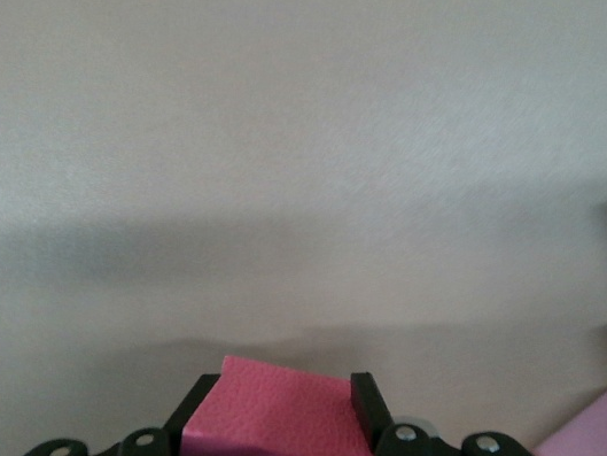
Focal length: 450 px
proximity winner the point at (418, 12) vs the deep pink block at (279, 411) ... The deep pink block at (279, 411).
3D distance between the point at (405, 284) and the deep pink block at (279, 411) ... 108 mm.
distance camera to the point at (405, 284) ... 219 mm.
the point at (308, 272) distance to camera ... 218 mm.
the point at (261, 152) depth (from camera) ... 214 mm.
camera-to-point at (244, 87) distance ... 212 mm.
